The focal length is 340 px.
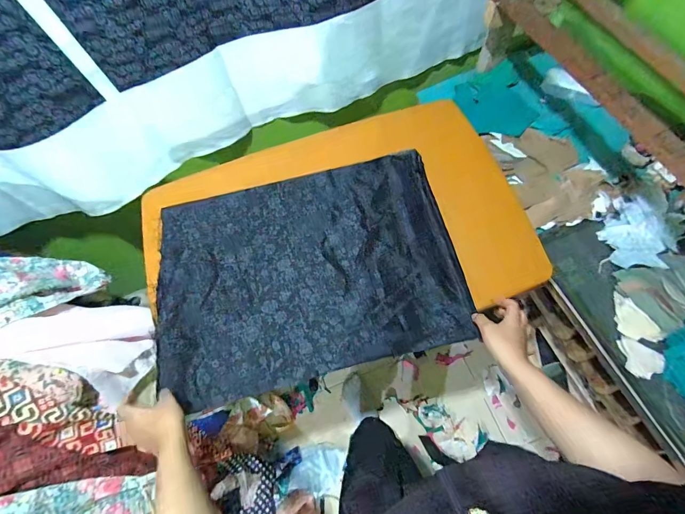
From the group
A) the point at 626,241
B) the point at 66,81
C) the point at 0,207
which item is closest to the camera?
the point at 66,81

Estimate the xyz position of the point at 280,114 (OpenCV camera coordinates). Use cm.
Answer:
(-16.4, -37.9, 90.2)

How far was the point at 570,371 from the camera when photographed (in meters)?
1.043

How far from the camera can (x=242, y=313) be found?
2.055 feet

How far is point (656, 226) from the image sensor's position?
711 mm

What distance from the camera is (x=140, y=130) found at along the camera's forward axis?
794 millimetres

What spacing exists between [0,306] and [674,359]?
4.031ft

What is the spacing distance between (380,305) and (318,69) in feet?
1.952

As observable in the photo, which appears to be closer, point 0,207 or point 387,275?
point 387,275

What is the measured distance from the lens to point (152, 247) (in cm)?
67.4

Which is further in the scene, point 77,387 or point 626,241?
point 626,241

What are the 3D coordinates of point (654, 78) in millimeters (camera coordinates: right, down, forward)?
(677, -387, 734)

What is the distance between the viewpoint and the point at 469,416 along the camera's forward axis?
1185 mm

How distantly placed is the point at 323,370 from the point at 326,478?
0.758m

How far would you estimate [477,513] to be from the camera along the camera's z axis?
22.9 cm

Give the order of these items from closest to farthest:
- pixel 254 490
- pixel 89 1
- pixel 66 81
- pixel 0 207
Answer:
pixel 89 1 → pixel 66 81 → pixel 0 207 → pixel 254 490

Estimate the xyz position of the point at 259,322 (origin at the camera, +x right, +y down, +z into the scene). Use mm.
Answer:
(-152, 119, 618)

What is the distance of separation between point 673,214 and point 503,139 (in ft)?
1.259

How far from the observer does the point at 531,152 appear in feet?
2.792

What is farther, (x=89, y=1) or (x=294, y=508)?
(x=294, y=508)

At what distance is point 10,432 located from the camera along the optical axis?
537mm

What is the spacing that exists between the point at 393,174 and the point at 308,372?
1.390ft

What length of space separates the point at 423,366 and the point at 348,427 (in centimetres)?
34.6
